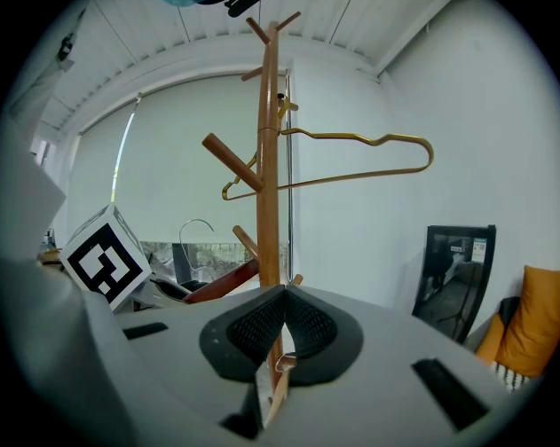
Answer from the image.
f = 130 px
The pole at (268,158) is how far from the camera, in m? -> The depth is 0.182m.
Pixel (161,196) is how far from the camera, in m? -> The depth is 0.872m.
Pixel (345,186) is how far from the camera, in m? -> The depth is 0.779m.
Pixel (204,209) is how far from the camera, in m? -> The depth is 0.913m.
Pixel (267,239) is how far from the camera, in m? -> The depth is 0.187m.
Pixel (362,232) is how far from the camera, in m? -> The depth is 0.799m.
